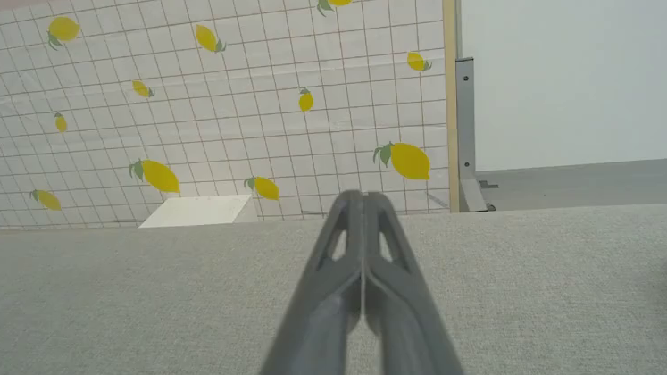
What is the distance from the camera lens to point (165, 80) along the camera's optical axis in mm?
901

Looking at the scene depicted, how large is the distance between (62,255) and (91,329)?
0.506ft

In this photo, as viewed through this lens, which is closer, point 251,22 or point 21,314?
point 21,314

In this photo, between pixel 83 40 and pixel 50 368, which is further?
pixel 83 40

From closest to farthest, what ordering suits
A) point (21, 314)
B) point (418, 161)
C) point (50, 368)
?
point (50, 368) < point (21, 314) < point (418, 161)

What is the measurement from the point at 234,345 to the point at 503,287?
19.6cm

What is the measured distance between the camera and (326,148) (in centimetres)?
91.0

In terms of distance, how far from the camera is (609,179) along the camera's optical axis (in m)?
1.004

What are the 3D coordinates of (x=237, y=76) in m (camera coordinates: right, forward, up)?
(-0.191, 0.871, 0.223)

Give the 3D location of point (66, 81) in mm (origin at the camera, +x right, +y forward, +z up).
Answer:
(-573, 940, 228)

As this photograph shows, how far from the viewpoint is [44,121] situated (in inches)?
39.33

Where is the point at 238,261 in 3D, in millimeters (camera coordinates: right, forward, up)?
(-83, 396, -65)

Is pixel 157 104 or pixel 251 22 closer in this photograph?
pixel 251 22

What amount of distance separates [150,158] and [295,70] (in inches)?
16.05

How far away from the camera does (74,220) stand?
1.126 metres

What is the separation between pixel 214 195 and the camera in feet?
3.334

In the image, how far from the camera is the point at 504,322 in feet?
0.969

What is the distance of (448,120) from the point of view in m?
0.833

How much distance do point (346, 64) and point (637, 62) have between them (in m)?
0.611

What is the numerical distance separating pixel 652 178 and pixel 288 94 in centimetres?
85.0

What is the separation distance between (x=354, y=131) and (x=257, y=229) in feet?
1.555

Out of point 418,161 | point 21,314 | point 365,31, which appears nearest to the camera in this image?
point 21,314

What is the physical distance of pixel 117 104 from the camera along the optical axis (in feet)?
3.102
